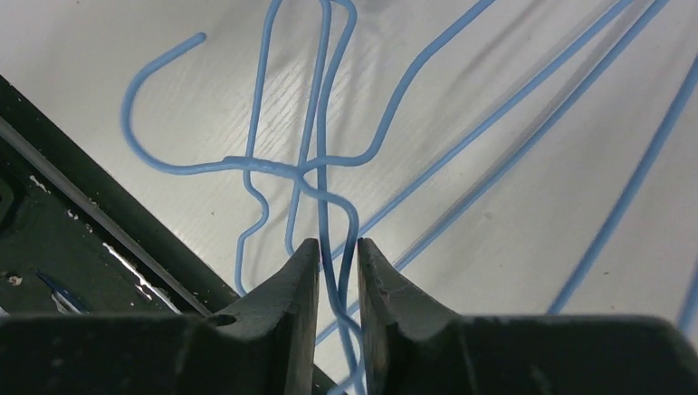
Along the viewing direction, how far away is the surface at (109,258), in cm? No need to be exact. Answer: 27 cm
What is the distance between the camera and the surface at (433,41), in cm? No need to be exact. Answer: 20 cm
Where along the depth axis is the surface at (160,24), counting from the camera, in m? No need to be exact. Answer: 0.22 m
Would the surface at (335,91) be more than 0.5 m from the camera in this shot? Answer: no
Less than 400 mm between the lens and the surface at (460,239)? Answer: yes
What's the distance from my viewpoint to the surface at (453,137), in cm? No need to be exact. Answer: 21 cm
